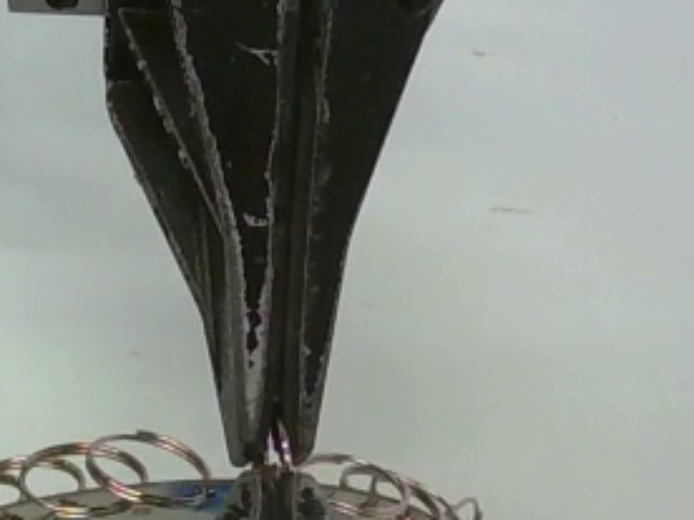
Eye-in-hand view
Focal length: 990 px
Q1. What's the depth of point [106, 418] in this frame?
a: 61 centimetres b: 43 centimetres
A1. b

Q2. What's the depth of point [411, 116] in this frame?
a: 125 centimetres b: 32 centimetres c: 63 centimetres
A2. c

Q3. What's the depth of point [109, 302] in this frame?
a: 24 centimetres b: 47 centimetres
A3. b

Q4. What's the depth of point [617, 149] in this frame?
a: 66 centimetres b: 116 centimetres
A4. a

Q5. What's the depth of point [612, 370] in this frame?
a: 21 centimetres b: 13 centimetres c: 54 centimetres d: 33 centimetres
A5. c

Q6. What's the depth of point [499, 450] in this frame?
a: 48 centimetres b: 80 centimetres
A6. a

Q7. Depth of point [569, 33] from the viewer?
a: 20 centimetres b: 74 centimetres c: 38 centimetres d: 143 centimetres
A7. b

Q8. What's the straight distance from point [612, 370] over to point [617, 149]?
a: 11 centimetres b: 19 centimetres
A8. b

